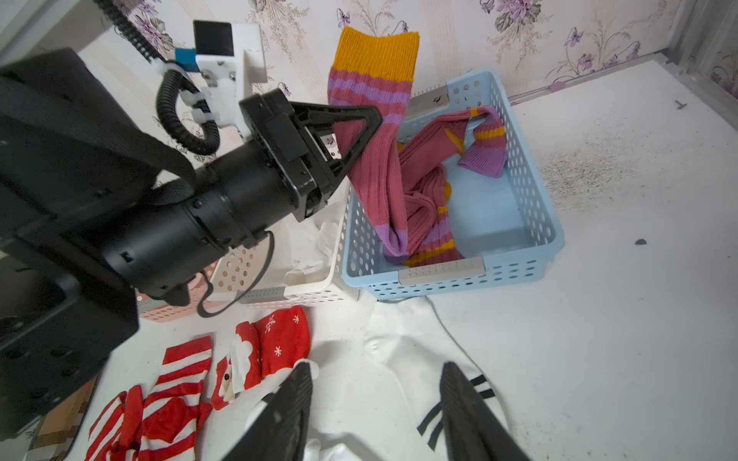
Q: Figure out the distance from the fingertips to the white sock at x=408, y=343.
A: 218 millimetres.
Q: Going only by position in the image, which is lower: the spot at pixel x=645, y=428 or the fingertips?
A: The spot at pixel x=645, y=428.
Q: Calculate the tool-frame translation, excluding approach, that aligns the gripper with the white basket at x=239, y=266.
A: Left 214 millimetres, then down 147 millimetres.
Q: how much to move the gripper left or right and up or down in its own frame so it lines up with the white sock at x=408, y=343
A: Right 41 millimetres, then down 154 millimetres.
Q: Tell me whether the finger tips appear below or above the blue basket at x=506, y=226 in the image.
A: Below.
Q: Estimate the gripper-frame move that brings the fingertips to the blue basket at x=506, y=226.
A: Right 167 millimetres, then down 55 millimetres, then forward 231 millimetres.
